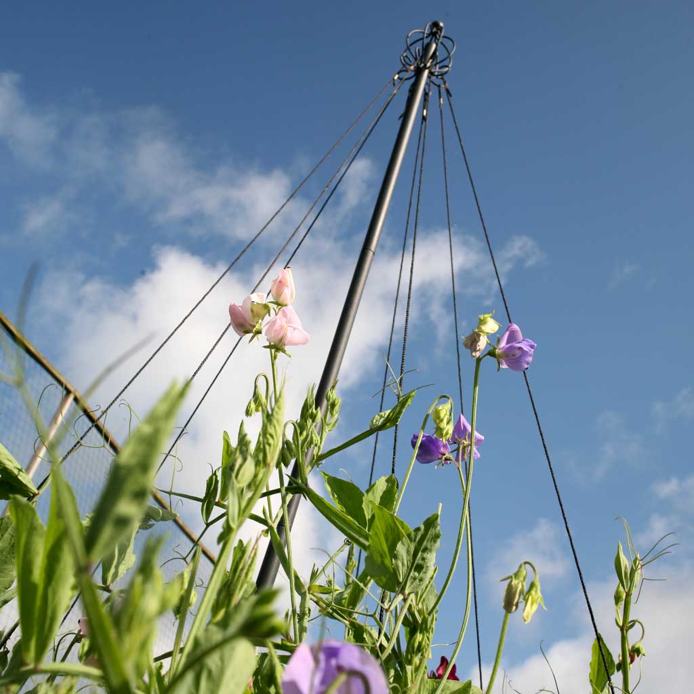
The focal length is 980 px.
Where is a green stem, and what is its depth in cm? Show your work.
Position in the image: (469, 537)
Endpoints: (438, 692), (480, 356)
Size in pixels = √((480 - 438)² + (692 - 356)²) = 339 px
Actual size ≈ 20.4 cm
Distance = focal length × actual size / size in pixels = 980 × 20.4 / 339 = 59.0 cm
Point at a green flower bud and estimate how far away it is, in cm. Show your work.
Position in the image: (514, 589)
Endpoints: (508, 612), (522, 564)
Size in pixels = √((522 - 508)² + (612 - 564)²) = 50 px
Actual size ≈ 2.6 cm
Distance = focal length × actual size / size in pixels = 980 × 2.6 / 50 = 51.0 cm
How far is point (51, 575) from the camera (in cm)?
34.5
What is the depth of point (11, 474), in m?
0.52
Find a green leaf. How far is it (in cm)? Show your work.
Position in the image: (133, 478)
Endpoints: (92, 561), (177, 385)
Size in pixels = √((177 - 92)² + (561 - 385)²) = 195 px
Actual size ≈ 6.2 cm
Distance = focal length × actual size / size in pixels = 980 × 6.2 / 195 = 31.2 cm
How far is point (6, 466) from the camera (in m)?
0.51
